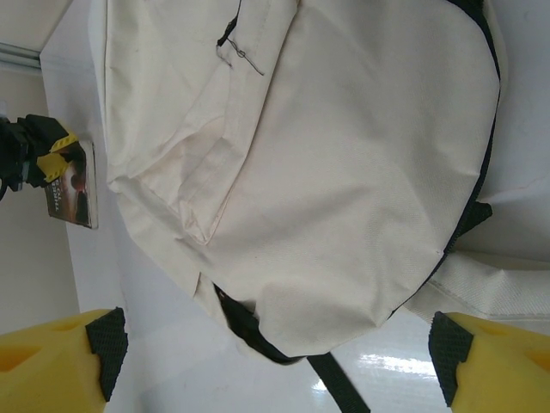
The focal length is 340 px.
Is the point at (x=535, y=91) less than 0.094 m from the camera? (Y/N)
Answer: N
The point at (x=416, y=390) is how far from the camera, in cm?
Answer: It's about 23.3 cm away.
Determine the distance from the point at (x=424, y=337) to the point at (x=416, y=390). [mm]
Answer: It comes to 40 mm.
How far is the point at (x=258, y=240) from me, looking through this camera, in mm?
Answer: 273 mm or so.
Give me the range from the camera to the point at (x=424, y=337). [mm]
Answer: 227 mm.
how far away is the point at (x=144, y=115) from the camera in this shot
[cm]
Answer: Approximately 37.7 cm.
